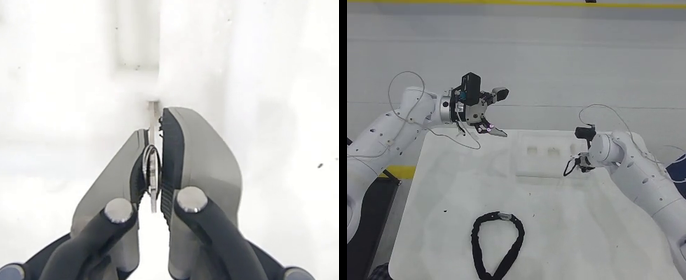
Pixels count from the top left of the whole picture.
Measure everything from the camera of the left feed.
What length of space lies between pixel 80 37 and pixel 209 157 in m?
0.09

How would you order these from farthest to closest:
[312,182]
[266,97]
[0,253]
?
[0,253], [312,182], [266,97]

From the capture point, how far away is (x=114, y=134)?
6.68 inches

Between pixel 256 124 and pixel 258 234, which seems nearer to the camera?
pixel 256 124

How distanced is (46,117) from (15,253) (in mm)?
170

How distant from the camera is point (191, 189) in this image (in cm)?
9.1

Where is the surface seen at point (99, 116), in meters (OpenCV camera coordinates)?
(-0.040, -0.013, 0.164)

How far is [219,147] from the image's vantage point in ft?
0.35

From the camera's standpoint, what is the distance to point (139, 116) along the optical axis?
0.16 metres

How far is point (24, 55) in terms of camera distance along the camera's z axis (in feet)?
0.49

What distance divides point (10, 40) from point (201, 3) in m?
0.10

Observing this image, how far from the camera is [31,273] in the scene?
0.07 m

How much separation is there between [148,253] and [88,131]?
13.6 centimetres

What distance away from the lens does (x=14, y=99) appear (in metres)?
0.16

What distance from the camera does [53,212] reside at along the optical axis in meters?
0.24

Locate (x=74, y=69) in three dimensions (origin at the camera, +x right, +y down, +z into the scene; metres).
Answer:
(-0.050, -0.037, 0.151)

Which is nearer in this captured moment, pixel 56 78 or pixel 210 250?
pixel 210 250
